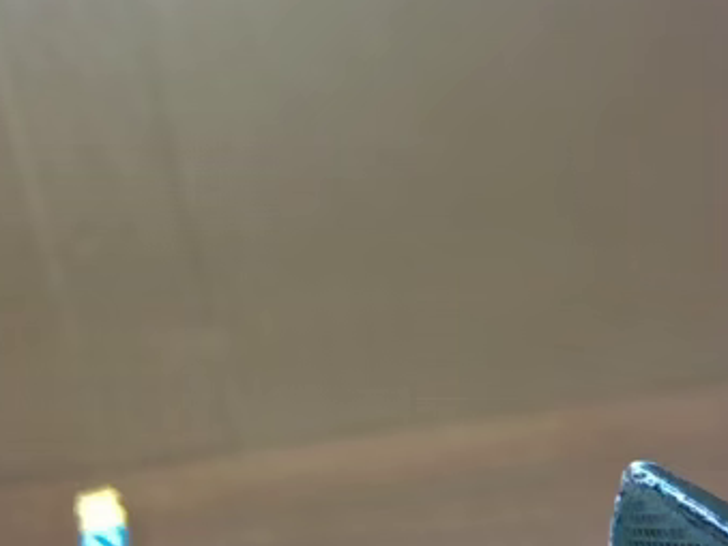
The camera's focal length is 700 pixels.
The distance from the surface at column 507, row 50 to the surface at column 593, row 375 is 29 cm.
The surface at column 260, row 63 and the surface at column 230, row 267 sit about 18 cm from each other.
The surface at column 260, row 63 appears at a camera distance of 58 cm.
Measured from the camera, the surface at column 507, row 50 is 58 cm away.
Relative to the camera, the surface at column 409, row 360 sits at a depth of 64 cm.
